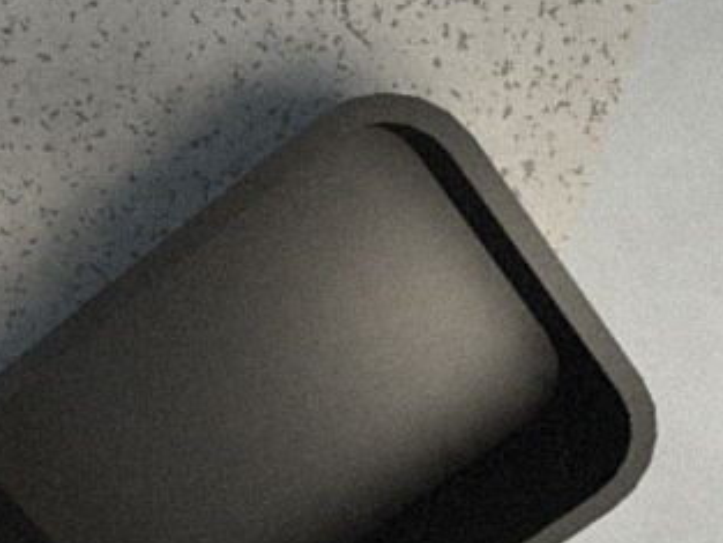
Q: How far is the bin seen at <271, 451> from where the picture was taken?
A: about 280 millimetres
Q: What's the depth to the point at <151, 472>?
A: about 277 millimetres
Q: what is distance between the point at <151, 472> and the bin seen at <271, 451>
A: about 45 millimetres
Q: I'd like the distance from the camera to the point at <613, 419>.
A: about 237 millimetres
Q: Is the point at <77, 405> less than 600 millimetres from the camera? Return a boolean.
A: true
